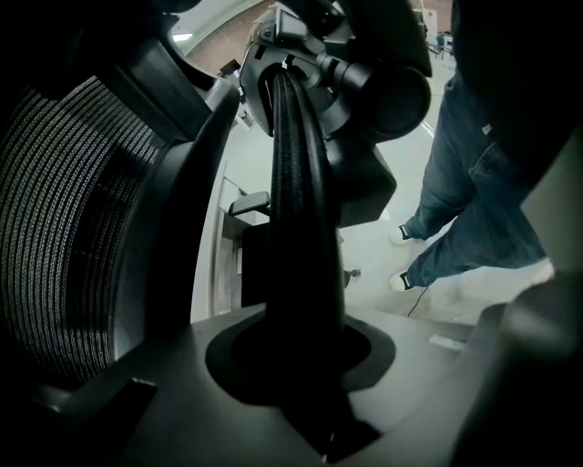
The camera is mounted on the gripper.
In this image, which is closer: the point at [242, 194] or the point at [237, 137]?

point at [242, 194]

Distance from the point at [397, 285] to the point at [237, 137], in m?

3.260

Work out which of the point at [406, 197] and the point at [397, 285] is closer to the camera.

point at [397, 285]

